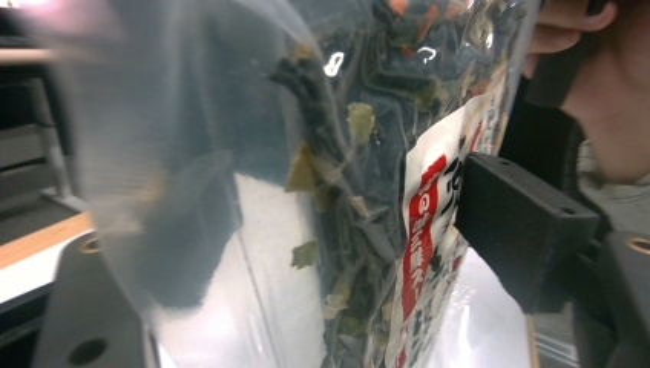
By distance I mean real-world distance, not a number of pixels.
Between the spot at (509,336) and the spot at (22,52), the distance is 144 centimetres.
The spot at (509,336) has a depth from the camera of 33 centimetres.
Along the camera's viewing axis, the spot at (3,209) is 147 centimetres out.
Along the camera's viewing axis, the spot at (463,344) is 32 centimetres out.
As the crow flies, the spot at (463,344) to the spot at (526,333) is 7 centimetres.
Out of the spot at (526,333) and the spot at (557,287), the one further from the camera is the spot at (526,333).
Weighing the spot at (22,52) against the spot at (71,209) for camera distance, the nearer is the spot at (22,52).
